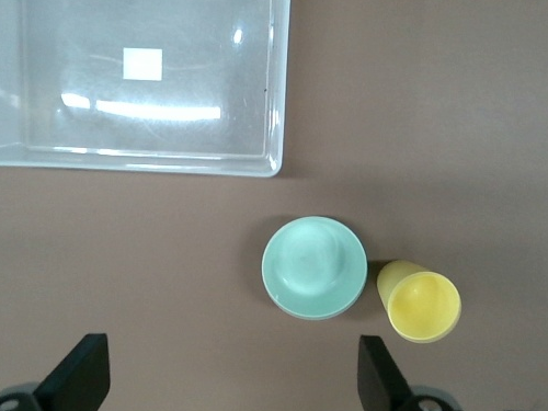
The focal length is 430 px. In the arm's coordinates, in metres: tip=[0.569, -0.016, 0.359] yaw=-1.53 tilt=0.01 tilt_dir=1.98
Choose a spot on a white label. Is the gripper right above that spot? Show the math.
White label: pixel (140, 63)
Where the gripper would land: (253, 223)
Error right in the picture: about -0.129 m
Error up in the picture: about 0.195 m
Picture right, in the arm's axes = (cos(yaw), sin(yaw)) = (cos(-1.53), sin(-1.53)) = (0.041, -0.999)
Picture up, in the arm's axes = (-sin(yaw), cos(yaw)) = (0.999, 0.041)
Move = error right * picture right + error up * picture up = -0.129 * (0.041, -0.999) + 0.195 * (0.999, 0.041) = (0.190, 0.137) m
Target = tip + move = (0.569, -0.016) + (0.190, 0.137) = (0.759, 0.121) m
Length of the move = sqrt(0.190^2 + 0.137^2) = 0.234 m
Lined up (within 0.02 m)? 0.234 >= 0.02, so no
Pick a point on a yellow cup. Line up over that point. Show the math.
Yellow cup: pixel (421, 299)
Where the gripper would land: (253, 223)
Error right in the picture: about 0.192 m
Error up in the picture: about -0.085 m
Picture right, in the arm's axes = (cos(yaw), sin(yaw)) = (cos(-1.53), sin(-1.53)) = (0.041, -0.999)
Picture up, in the arm's axes = (-sin(yaw), cos(yaw)) = (0.999, 0.041)
Move = error right * picture right + error up * picture up = 0.192 * (0.041, -0.999) + (-0.085) * (0.999, 0.041) = (-0.077, -0.195) m
Target = tip + move = (0.569, -0.016) + (-0.077, -0.195) = (0.492, -0.211) m
Length of the move = sqrt((-0.077)^2 + (-0.195)^2) = 0.210 m
Lined up before moving (within 0.02 m)? 0.210 >= 0.02, so no
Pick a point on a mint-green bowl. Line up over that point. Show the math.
Mint-green bowl: pixel (314, 263)
Where the gripper would land: (253, 223)
Error right in the picture: about 0.074 m
Error up in the picture: about -0.051 m
Picture right, in the arm's axes = (cos(yaw), sin(yaw)) = (cos(-1.53), sin(-1.53)) = (0.041, -0.999)
Picture up, in the arm's axes = (-sin(yaw), cos(yaw)) = (0.999, 0.041)
Move = error right * picture right + error up * picture up = 0.074 * (0.041, -0.999) + (-0.051) * (0.999, 0.041) = (-0.048, -0.076) m
Target = tip + move = (0.569, -0.016) + (-0.048, -0.076) = (0.521, -0.092) m
Length of the move = sqrt((-0.048)^2 + (-0.076)^2) = 0.090 m
Lined up before moving (within 0.02 m)? 0.090 >= 0.02, so no
